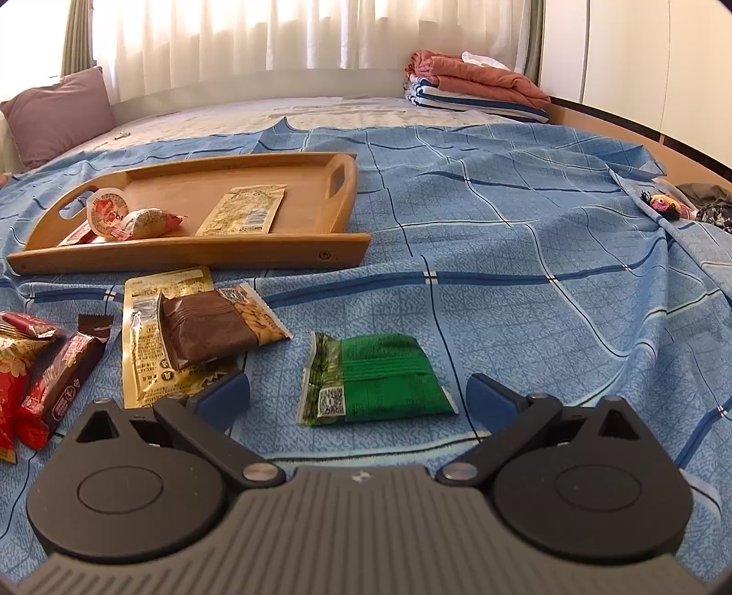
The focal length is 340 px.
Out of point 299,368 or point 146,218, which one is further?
point 146,218

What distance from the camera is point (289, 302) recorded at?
0.658 feet

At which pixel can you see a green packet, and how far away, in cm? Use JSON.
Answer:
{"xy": [374, 380], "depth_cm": 14.5}

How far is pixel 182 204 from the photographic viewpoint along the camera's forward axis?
1.049 feet

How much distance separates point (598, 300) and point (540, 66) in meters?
1.495

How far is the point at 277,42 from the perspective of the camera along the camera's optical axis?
1206 millimetres

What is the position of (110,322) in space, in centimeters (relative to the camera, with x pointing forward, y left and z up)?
(16.5, 15.3, -1.8)

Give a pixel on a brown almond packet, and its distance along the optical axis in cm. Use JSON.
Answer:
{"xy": [205, 329], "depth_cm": 15.8}

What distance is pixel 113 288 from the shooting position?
191 millimetres

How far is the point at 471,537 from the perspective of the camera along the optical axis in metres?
0.039

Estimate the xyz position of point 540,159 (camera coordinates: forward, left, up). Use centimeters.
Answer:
(48.5, -29.7, 22.1)

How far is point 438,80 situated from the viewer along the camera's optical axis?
1049 millimetres

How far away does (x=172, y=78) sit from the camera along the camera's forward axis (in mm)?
1233

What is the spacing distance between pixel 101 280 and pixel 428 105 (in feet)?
4.118

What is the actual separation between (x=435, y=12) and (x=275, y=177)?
148.2cm

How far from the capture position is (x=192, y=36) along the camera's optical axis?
112.3cm

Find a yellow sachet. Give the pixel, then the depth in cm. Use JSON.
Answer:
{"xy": [150, 339], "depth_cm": 16.5}

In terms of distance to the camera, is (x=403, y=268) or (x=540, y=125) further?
(x=540, y=125)

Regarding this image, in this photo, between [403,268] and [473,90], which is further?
[473,90]

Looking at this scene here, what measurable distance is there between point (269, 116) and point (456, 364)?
0.960m
